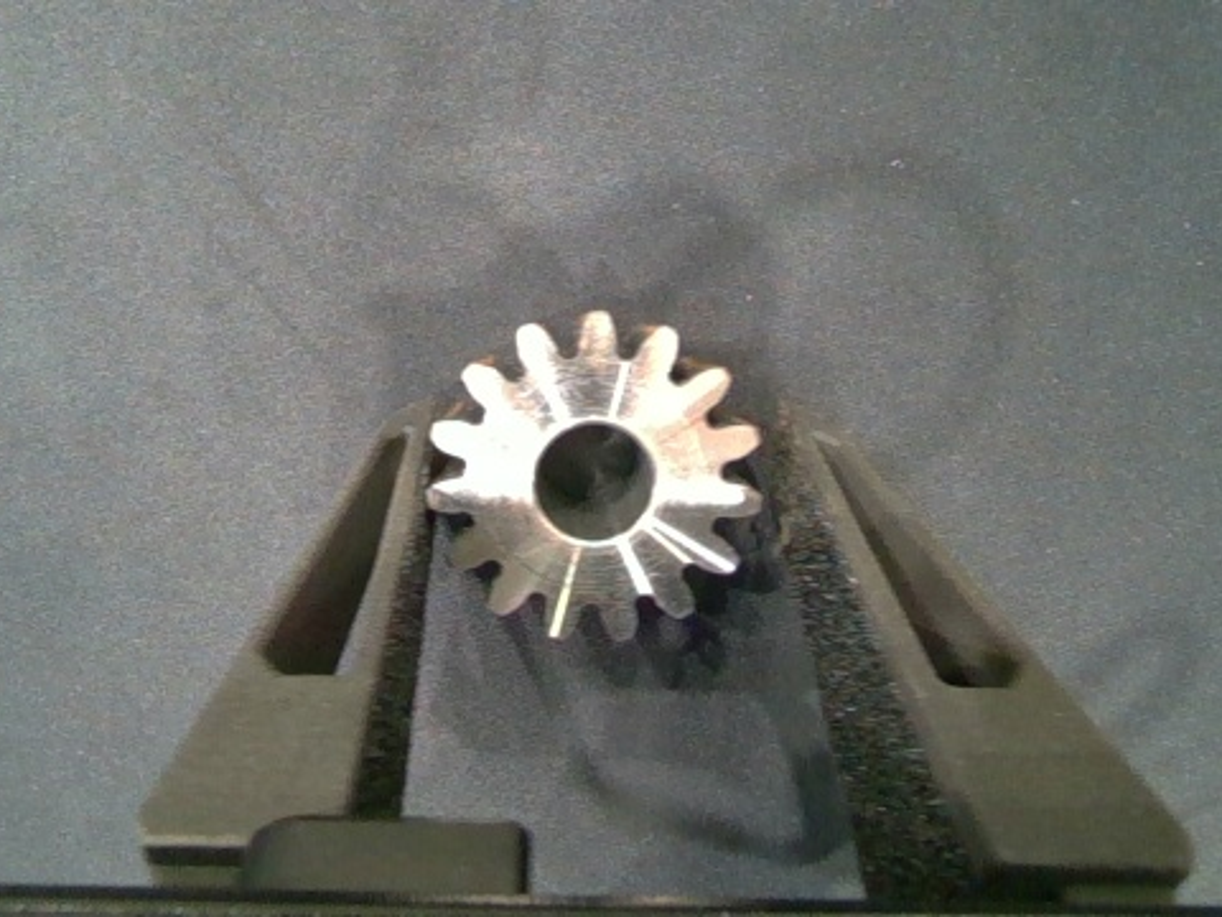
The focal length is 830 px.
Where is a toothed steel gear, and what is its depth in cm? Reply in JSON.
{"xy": [594, 492], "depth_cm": 11.5}
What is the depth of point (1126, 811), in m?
0.07
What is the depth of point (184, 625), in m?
0.13
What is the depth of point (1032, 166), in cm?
11.9
